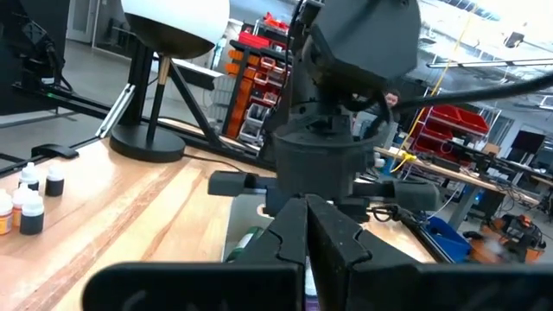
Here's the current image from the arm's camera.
> farther from camera: the surface at column 207, row 149 or the surface at column 54, row 33?
the surface at column 54, row 33
> Check if the surface at column 507, row 140 is closer to camera than the surface at column 253, row 227.
nope
> Please report the distance between the lens and the surface at column 227, row 202. No need to be exact. Spell it out.
five hundred seven millimetres
